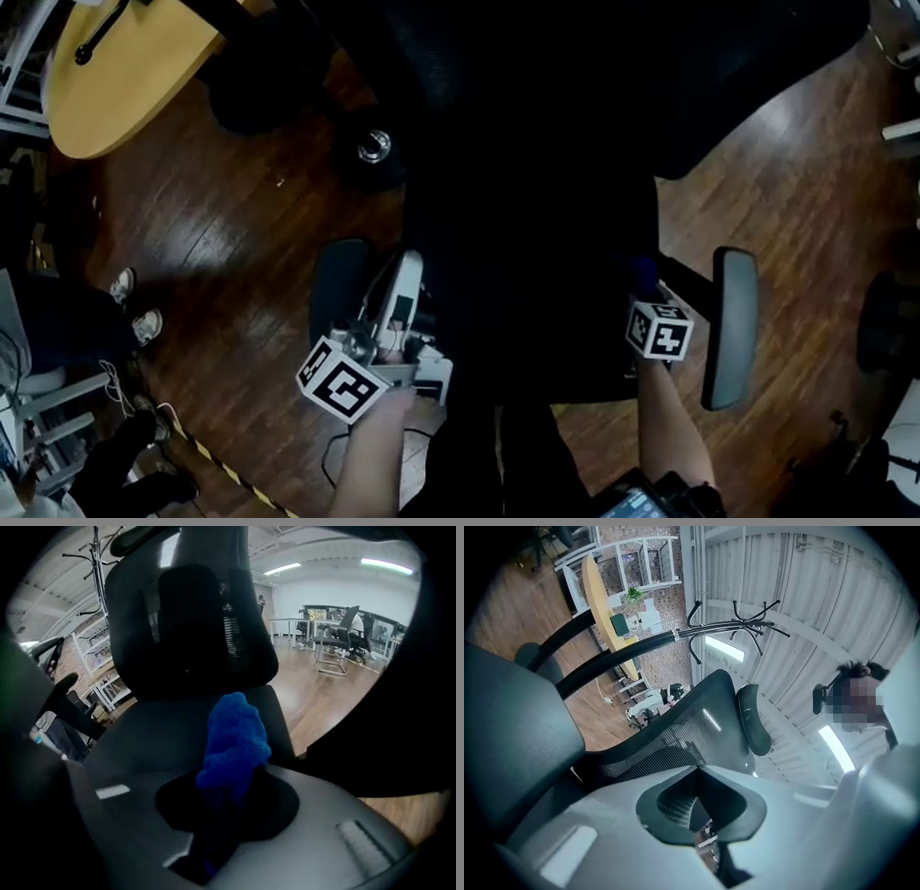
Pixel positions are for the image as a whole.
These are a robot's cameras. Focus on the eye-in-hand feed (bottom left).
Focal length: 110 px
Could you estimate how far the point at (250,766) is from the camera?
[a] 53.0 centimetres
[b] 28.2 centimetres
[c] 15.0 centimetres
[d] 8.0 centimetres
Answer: d
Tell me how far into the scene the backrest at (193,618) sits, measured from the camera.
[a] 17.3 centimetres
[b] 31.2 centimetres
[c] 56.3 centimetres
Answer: a
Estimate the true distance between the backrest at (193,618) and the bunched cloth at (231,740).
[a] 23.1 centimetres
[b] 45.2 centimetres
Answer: a
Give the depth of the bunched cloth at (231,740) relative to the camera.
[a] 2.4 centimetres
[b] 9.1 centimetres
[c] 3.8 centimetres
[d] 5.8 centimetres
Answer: b
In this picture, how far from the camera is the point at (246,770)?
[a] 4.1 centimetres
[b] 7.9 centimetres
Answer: b
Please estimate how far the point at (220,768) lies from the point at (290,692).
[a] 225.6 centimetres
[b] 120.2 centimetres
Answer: b
